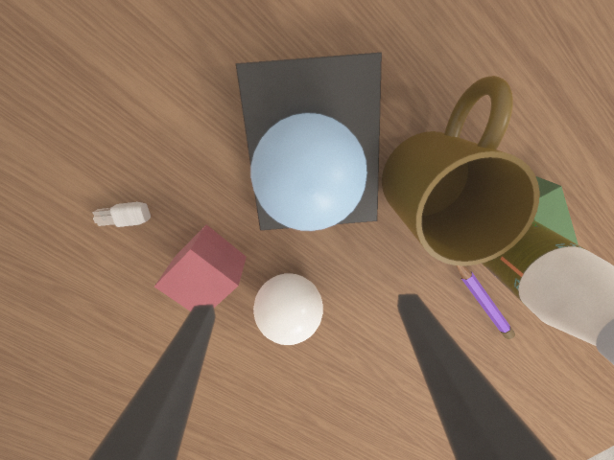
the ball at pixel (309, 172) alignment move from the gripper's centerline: Right 0.003 m, up 0.029 m
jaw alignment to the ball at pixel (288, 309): Left 0.010 m, down 0.083 m
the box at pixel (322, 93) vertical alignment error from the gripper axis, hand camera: Up 0.063 m
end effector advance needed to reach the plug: 0.138 m
